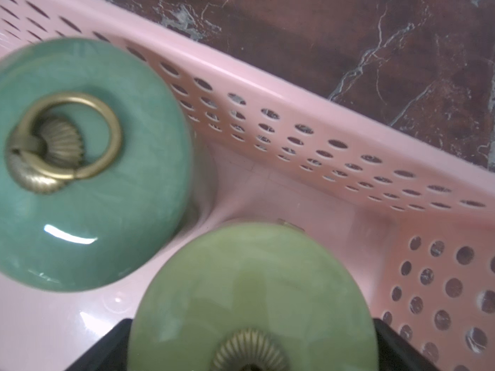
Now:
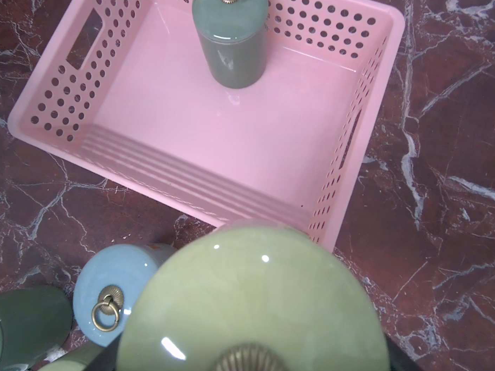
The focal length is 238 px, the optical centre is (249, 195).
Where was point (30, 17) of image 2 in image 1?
out of view
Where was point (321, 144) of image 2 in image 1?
hidden
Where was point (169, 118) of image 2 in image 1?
[18, 302]
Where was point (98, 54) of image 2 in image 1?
out of view
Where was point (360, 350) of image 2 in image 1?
moved
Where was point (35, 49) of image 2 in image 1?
out of view
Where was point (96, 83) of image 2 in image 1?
out of view
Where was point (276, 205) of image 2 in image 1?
out of view
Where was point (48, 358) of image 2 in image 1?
out of view
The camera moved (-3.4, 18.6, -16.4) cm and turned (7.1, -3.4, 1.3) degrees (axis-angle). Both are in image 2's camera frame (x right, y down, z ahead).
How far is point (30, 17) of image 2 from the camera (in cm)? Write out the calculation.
Same point in image 1: out of view, so can't triangulate
Depth by eye ≈ 36.1 cm
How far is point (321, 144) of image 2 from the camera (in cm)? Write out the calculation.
Same point in image 1: hidden, so can't triangulate
Depth by eye ≈ 30.3 cm
